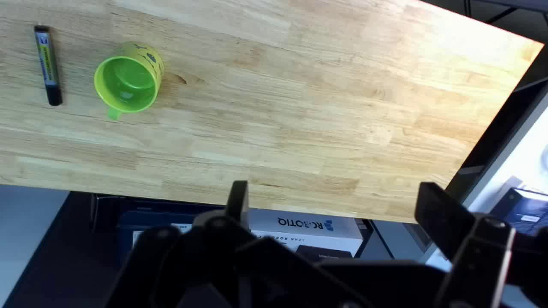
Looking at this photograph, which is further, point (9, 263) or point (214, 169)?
point (9, 263)

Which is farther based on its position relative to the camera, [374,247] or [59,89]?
[374,247]

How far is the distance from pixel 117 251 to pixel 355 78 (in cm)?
98.5

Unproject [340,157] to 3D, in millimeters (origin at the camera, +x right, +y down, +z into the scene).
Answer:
(150, 4, 730)

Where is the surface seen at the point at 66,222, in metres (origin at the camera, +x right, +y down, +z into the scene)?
(-0.837, 0.267, 1.256)

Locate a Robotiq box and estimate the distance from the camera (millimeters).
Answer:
(304, 224), 1100 millimeters

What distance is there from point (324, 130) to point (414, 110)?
0.206 m

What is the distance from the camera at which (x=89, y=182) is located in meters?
0.649

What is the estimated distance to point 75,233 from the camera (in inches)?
48.15

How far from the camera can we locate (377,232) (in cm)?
169.2

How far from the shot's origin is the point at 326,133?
2.254 feet

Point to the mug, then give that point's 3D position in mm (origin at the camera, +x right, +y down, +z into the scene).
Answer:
[128,86], at (-250, -118, 535)

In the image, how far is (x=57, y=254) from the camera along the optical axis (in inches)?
44.94

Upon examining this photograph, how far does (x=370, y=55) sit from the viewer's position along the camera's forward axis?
607mm

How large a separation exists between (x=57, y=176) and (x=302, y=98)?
0.513 metres

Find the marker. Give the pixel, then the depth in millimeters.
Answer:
(47, 65), 500 millimeters

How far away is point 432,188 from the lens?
5.76 inches

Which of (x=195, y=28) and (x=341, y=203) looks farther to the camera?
(x=341, y=203)

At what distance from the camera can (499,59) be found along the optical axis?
2.173ft

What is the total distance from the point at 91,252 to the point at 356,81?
113.7 cm
